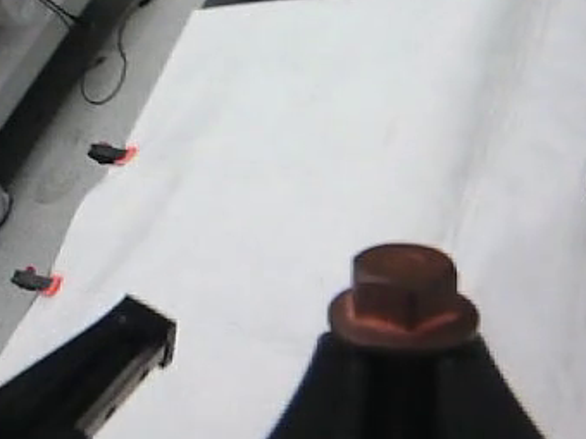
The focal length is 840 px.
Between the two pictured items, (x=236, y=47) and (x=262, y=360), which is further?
(x=236, y=47)

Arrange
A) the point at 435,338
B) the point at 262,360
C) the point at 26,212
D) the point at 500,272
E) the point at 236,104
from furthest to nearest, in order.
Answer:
1. the point at 26,212
2. the point at 236,104
3. the point at 262,360
4. the point at 500,272
5. the point at 435,338

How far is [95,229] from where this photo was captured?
74.0 cm

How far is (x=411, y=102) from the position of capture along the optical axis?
569 mm

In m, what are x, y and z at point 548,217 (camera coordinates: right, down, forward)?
(0.141, 0.000, 0.460)

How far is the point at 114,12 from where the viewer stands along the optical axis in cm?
244.7

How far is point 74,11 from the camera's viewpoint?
7.448ft

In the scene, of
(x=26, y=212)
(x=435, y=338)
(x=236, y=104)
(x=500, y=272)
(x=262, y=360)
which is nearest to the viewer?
(x=435, y=338)

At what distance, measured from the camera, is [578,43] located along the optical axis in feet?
1.641

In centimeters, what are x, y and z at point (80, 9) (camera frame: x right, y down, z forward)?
(-55.2, -55.1, 227.4)

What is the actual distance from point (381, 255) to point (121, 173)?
26.40 inches

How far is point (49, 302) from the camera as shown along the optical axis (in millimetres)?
733

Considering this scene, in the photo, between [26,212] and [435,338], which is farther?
[26,212]

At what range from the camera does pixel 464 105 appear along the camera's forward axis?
53.5cm

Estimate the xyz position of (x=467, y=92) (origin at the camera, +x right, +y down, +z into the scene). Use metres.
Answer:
(0.113, -0.082, 0.539)

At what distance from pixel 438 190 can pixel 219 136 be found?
0.234 meters

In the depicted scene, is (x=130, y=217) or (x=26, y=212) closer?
(x=130, y=217)

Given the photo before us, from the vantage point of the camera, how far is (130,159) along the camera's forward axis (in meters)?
0.762

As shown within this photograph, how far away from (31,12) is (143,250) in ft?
5.816

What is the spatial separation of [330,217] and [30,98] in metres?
2.112

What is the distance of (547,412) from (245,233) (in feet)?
0.882

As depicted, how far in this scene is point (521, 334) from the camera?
0.441m

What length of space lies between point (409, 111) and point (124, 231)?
0.270 meters
